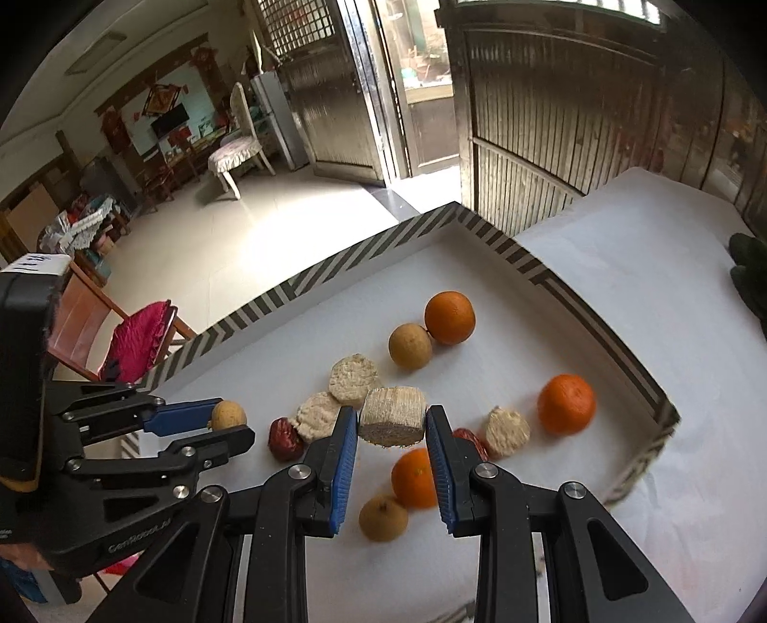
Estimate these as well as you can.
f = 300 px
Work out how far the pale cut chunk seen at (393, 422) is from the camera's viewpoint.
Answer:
110 millimetres
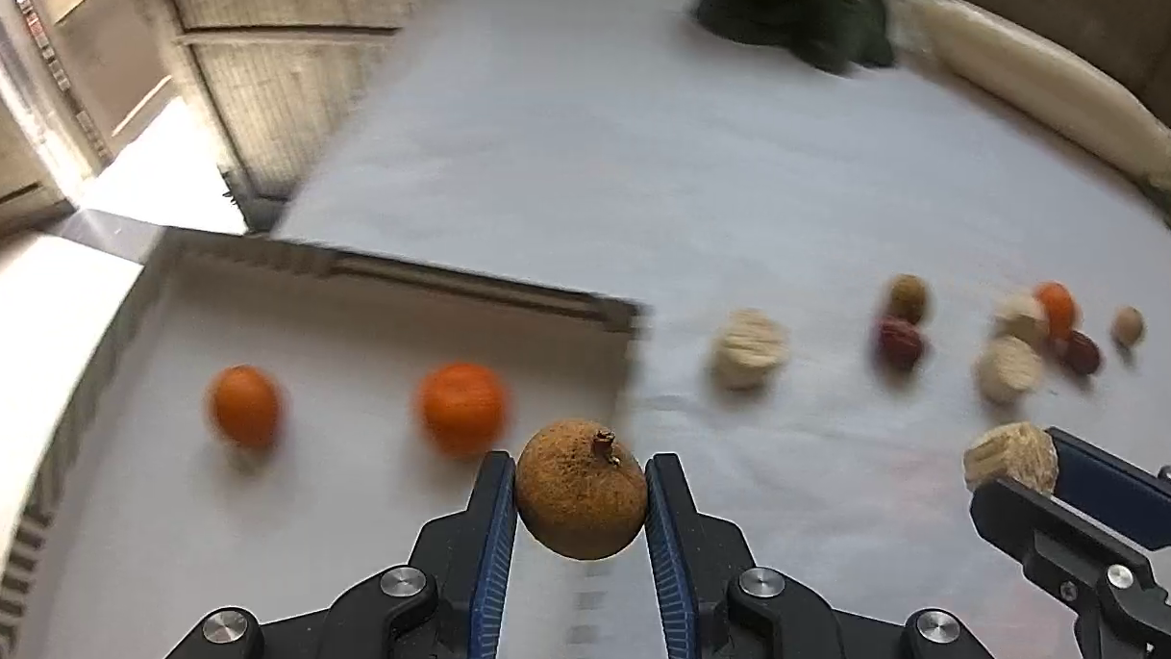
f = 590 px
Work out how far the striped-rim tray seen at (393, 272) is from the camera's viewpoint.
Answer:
222 millimetres
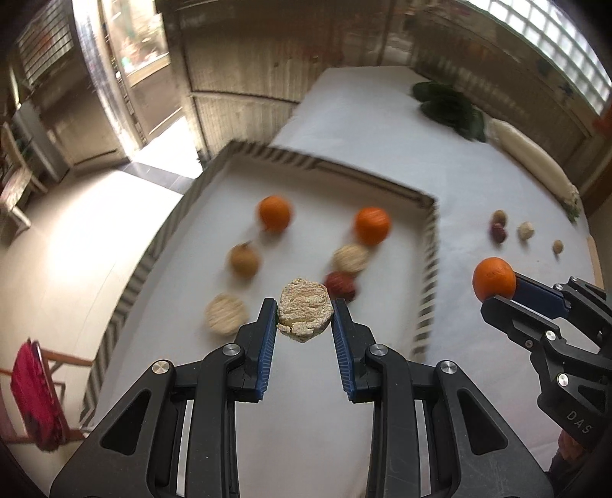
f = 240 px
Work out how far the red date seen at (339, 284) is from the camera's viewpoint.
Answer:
178 millimetres
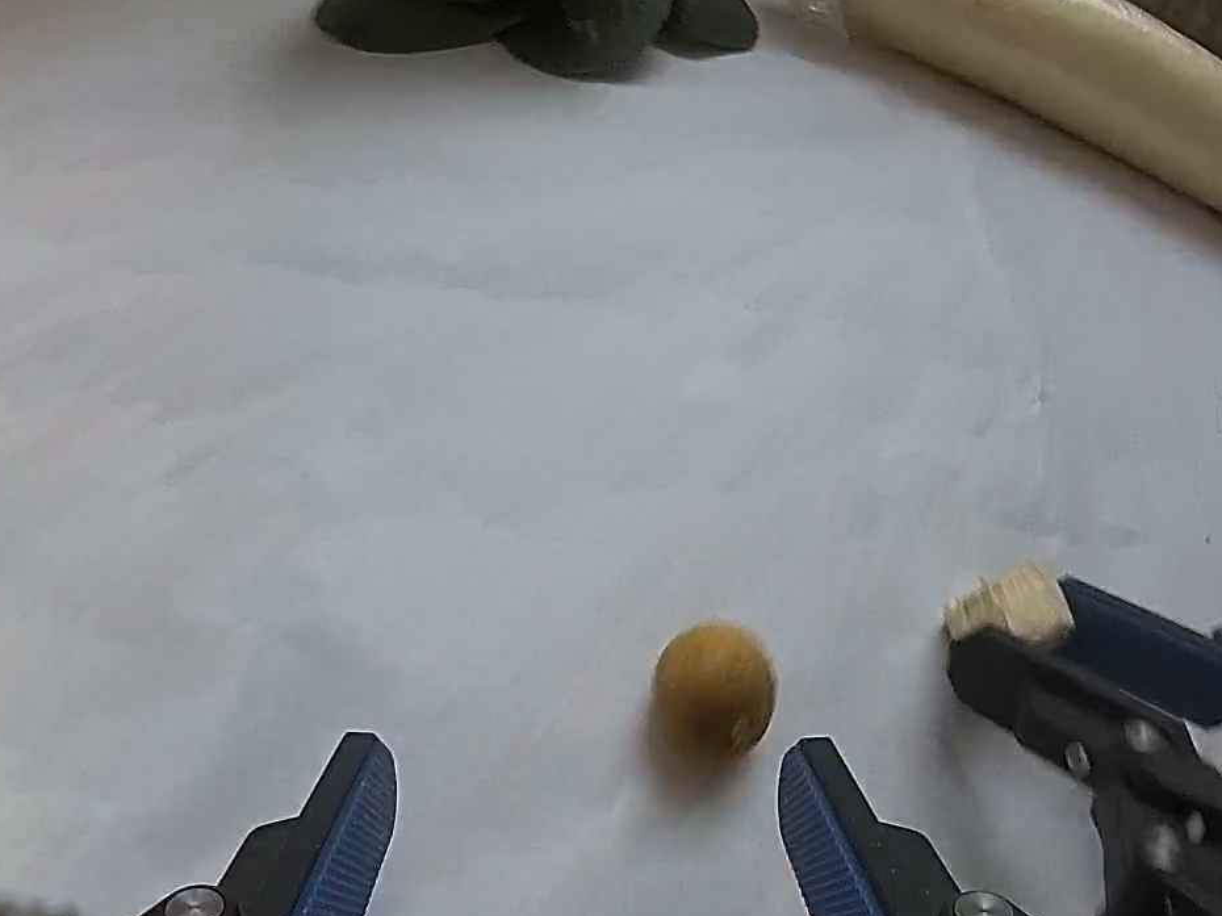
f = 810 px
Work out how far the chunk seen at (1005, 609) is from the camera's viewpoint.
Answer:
149 millimetres
